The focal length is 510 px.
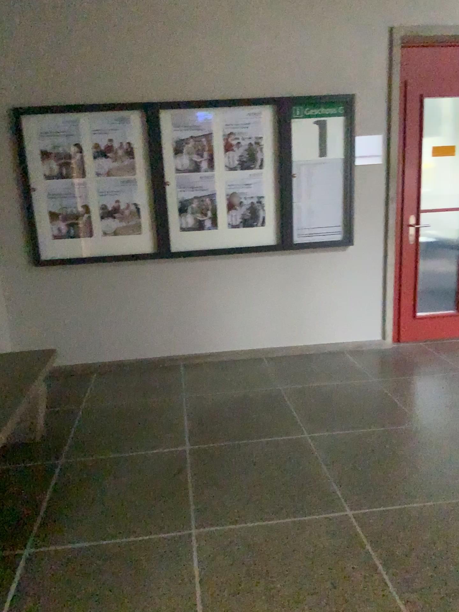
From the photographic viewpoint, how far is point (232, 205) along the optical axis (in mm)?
3914

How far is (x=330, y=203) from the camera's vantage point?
13.1 feet

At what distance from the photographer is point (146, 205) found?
3820mm

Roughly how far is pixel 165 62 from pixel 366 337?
2.66 m

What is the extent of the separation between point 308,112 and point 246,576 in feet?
10.4

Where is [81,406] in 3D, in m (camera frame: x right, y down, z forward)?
(-0.97, 0.70, 3.34)

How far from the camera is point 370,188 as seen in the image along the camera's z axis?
4000 millimetres

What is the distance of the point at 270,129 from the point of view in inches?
150

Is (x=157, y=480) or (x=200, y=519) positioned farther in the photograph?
(x=157, y=480)

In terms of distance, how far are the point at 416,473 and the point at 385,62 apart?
2954 millimetres

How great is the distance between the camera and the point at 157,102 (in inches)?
145

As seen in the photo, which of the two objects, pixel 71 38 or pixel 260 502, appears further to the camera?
pixel 71 38

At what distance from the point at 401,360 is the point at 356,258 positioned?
886 millimetres

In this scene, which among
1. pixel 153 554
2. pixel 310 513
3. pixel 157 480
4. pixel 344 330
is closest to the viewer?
pixel 153 554

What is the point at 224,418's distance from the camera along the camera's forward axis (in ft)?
10.2

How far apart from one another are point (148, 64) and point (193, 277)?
1581 mm

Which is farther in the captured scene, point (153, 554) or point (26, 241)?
point (26, 241)

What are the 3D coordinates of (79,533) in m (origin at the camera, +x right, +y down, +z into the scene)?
(-0.63, 0.98, 2.13)

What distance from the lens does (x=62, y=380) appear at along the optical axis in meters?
3.75

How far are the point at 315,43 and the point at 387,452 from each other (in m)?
2.88

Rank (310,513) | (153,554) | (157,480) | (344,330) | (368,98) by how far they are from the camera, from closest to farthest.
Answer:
(153,554)
(310,513)
(157,480)
(368,98)
(344,330)

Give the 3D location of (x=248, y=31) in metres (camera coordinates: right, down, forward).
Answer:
(0.15, -1.93, 3.66)

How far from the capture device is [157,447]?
2801 mm
